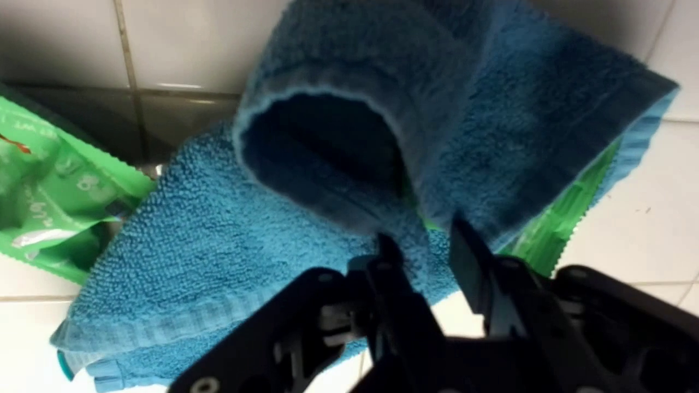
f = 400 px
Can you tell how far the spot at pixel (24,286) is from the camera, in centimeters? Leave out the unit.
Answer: 20.4
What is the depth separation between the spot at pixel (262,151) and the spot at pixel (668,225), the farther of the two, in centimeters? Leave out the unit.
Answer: 10.4
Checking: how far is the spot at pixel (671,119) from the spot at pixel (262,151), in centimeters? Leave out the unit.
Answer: 20.1
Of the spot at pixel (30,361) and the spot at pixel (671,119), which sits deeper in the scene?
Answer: spot at pixel (30,361)
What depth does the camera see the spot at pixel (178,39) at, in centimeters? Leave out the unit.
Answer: 15.4
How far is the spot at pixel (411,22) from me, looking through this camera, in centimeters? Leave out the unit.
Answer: 11.0
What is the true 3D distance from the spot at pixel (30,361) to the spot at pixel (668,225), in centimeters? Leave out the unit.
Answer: 38.1
